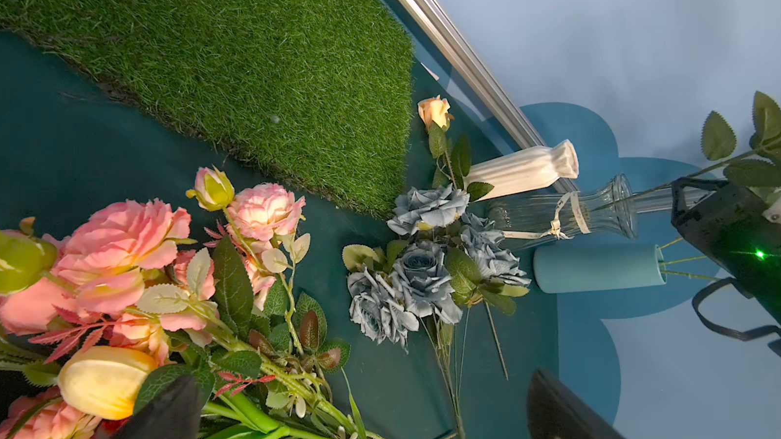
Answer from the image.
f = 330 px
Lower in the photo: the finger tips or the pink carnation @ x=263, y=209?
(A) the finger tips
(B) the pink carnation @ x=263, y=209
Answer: A
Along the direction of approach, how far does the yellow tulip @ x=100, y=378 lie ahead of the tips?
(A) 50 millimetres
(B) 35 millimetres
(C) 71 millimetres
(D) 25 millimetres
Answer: A
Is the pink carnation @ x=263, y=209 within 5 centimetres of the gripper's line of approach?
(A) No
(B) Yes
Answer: A
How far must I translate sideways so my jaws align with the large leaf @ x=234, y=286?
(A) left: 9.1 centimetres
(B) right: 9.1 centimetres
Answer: A
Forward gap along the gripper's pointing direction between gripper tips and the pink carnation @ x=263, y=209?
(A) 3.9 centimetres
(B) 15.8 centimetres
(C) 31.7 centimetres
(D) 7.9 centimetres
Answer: B
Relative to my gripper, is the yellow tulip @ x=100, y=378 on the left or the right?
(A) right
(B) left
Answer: B
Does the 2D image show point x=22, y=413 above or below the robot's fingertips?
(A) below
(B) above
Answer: A
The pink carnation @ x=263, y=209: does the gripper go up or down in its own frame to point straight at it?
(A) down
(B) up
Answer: A
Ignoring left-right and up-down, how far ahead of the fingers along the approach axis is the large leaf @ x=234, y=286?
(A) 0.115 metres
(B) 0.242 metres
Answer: A
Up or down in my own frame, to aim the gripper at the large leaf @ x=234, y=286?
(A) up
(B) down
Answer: B
